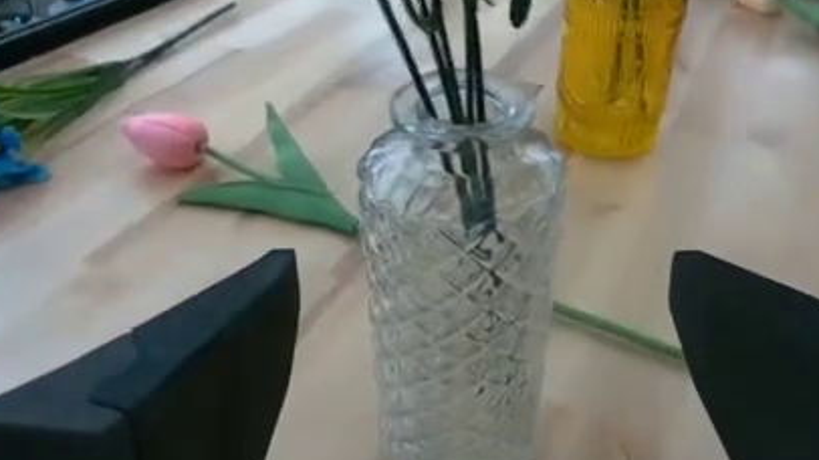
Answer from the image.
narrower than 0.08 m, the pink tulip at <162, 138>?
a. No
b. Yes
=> b
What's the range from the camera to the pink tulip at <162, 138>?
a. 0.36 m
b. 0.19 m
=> a
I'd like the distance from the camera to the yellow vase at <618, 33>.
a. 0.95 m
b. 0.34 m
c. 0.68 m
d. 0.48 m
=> b
